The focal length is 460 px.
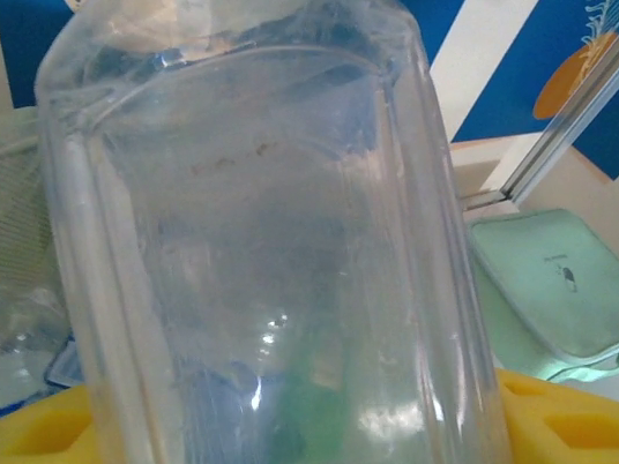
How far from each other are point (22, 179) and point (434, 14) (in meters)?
0.408

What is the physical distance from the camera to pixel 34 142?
242 millimetres

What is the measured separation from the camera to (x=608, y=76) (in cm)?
70.2

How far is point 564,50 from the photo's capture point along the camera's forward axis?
0.627 m

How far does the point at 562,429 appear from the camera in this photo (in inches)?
2.70

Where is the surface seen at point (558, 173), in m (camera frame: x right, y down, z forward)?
(0.469, -0.110, 0.833)

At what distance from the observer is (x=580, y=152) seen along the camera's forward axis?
0.790 m

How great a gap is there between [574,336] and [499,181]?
0.410m

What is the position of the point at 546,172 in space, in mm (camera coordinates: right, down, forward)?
(456, -114, 849)

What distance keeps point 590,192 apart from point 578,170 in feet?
0.149

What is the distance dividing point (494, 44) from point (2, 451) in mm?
610

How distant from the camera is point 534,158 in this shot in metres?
0.839

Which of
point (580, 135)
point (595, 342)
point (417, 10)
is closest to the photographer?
point (417, 10)

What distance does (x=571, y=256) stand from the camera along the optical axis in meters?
0.639

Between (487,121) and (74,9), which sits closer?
(74,9)

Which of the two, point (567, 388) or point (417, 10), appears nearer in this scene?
point (567, 388)

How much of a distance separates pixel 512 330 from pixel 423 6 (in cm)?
38.9

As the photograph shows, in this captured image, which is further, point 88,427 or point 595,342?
point 595,342

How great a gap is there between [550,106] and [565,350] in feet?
1.404

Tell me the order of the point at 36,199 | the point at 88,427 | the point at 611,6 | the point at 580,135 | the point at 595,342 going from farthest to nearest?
the point at 580,135
the point at 611,6
the point at 595,342
the point at 36,199
the point at 88,427

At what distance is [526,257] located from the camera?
1.985 feet

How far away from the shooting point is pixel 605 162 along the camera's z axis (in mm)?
757

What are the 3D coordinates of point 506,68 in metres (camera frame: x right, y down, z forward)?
(0.266, -0.221, 0.595)
